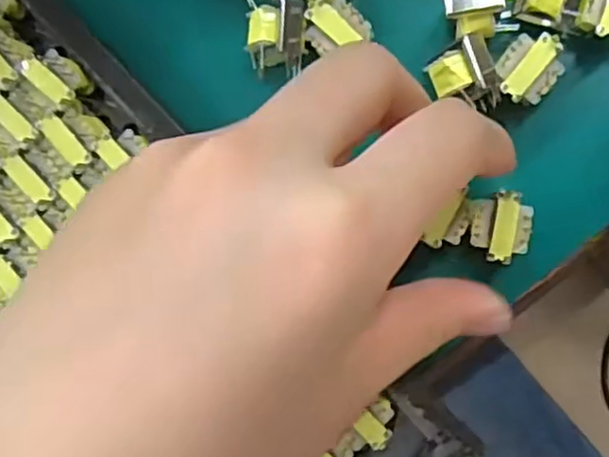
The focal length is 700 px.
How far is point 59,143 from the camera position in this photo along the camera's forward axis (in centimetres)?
21.9

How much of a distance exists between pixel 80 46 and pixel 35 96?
21mm

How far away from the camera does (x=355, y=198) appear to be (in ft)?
0.418

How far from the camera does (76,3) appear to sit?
227 mm

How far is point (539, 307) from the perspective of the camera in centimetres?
92.5

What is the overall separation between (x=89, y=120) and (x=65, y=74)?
0.015 metres

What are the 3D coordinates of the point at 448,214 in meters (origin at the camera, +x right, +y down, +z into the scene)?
(0.041, -0.004, 0.195)

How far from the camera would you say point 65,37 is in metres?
0.223

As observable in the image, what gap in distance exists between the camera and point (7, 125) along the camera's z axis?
0.726 feet

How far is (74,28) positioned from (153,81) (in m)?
0.030

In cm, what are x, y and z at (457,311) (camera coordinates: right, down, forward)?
(3.9, 2.1, 17.3)

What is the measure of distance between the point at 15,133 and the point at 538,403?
298 mm

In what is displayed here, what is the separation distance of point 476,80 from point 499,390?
221mm

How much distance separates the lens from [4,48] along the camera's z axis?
22.2 centimetres

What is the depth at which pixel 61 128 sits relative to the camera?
8.60 inches

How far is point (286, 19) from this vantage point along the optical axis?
0.205m

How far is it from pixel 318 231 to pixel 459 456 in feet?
0.351

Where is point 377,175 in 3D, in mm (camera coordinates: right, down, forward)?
(14, -10, 131)
